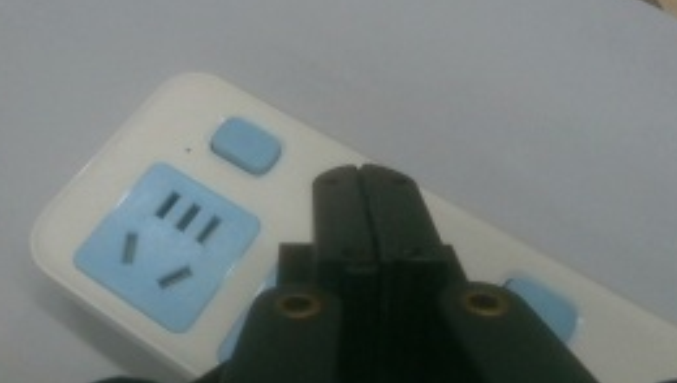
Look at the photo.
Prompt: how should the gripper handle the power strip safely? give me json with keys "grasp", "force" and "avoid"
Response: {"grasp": "close on the long side edges of the body", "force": "gentle but firm", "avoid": "poking into the socket slots or pressing the switches"}

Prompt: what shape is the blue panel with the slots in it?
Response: it's roughly a square with slightly rounded corners.

Prompt: Depth reading at pixel (248, 243)?
Response: 5.5 inches

Prompt: Which of these two is further from the camera: the small blue switch button at (243, 147), pixel (485, 71)?
Response: Pixel (485, 71)

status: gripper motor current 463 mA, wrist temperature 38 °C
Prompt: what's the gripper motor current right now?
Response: 463 mA

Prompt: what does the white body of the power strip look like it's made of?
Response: it looks like it's made of hard, smooth plastic.

